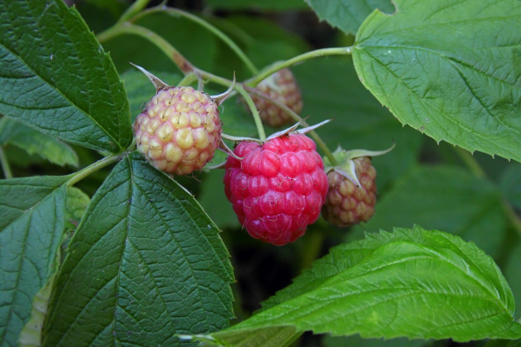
the green leaf at column 140, row 266 grip opening: 33 millimetres
the pale green unripe raspberry at column 178, row 130 physical width: 15 millimetres
Euclidean the red ripe raspberry at column 276, row 187–the green leaf at column 140, row 266: 28 millimetres
estimated width of the red ripe raspberry at column 276, row 187: 19 millimetres
